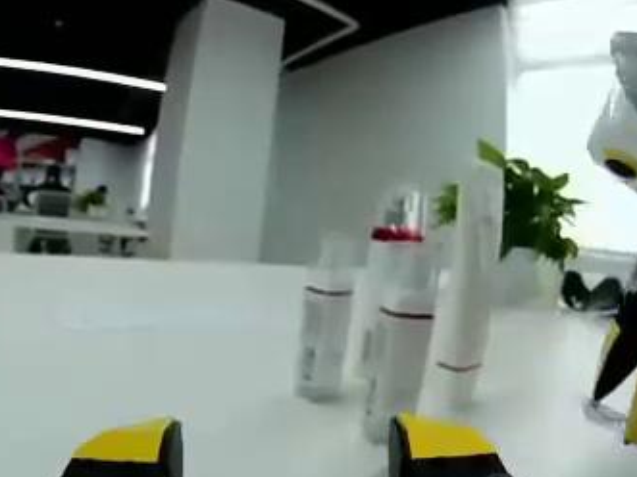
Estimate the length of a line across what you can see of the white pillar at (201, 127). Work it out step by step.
Real span ≈ 85.0 cm
Endpoints: (160, 123), (271, 135)
Span in pixels = √((271 − 160)² + (135 − 123)²) = 112 px
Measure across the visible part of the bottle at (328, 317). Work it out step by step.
Real span ≈ 3.5 cm
Endpoints: (302, 314), (350, 320)
Span in pixels = √((350 − 302)² + (320 − 314)²) = 48 px
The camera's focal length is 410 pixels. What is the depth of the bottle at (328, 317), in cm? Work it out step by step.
Distance = focal length × real span ÷ span in pixels = 410 × 3.5 ÷ 48 = 29.9 cm
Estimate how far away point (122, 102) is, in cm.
461.6
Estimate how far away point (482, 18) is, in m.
2.205
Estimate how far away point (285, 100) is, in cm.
372.2
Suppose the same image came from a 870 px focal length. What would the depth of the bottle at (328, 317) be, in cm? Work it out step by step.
Distance = focal length × real span ÷ span in pixels = 870 × 3.5 ÷ 48 = 63.4 cm
